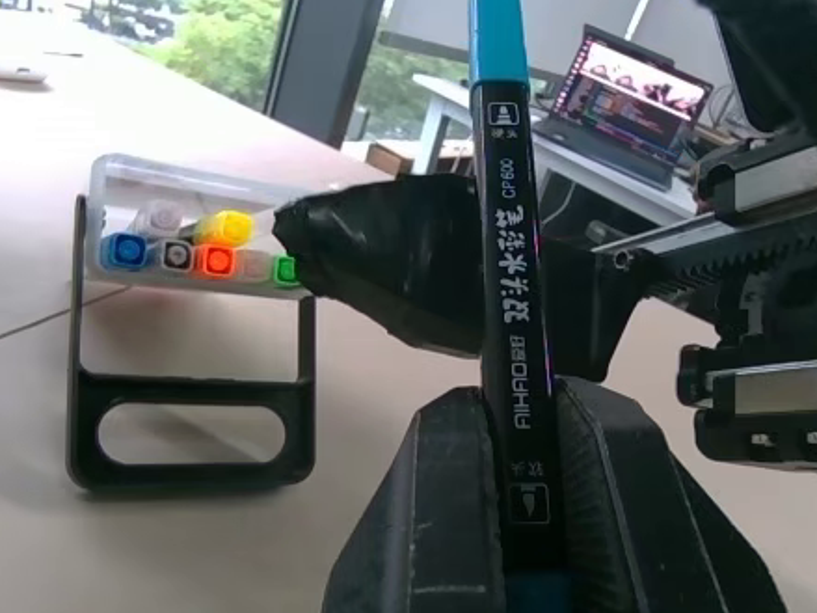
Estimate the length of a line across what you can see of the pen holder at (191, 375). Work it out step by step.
Real size: about 10.4 cm
Endpoints: (189, 490), (195, 172)
Size in pixels = sqrt((195 - 189)^2 + (490 - 172)^2) = 318 px
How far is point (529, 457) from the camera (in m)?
0.086
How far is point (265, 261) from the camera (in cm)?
22.1
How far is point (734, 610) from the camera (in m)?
0.059
